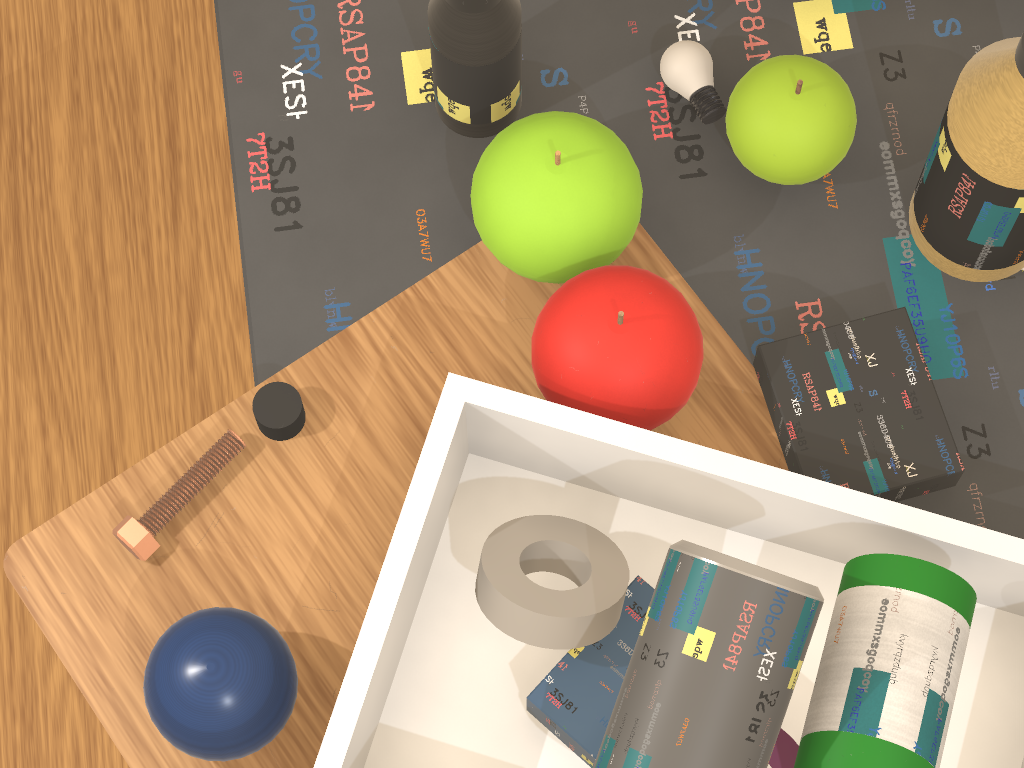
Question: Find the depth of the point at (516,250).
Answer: 1.014 m

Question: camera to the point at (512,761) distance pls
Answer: 0.982 m

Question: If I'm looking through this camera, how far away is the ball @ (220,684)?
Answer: 0.931 m

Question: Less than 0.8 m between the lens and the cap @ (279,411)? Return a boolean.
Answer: false

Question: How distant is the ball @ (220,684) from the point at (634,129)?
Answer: 0.351 m

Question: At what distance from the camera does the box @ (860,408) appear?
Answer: 1.013 m

